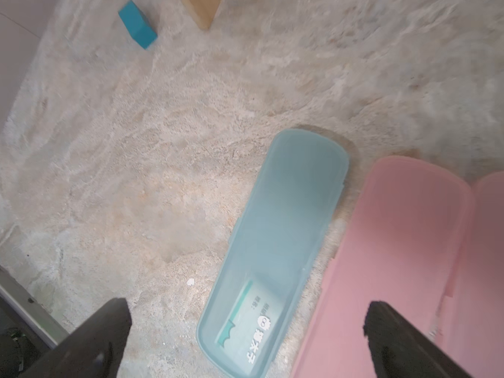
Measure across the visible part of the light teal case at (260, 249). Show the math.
Physical span: about 7.9 cm
Opposite edges: (230, 238), (310, 269)
Span in the image = sqrt((310 - 230)^2 + (269 - 238)^2) = 86 px
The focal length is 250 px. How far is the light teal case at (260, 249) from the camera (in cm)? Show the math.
Distance from the camera = focal length * physical span / span in the image = 250 * 7.9 / 86 = 23.0 cm
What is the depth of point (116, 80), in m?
0.353
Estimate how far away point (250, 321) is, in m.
0.238
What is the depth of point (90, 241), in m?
0.323
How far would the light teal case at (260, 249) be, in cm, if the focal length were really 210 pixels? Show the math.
Distance from the camera = focal length * physical span / span in the image = 210 * 7.9 / 86 = 19.3 cm
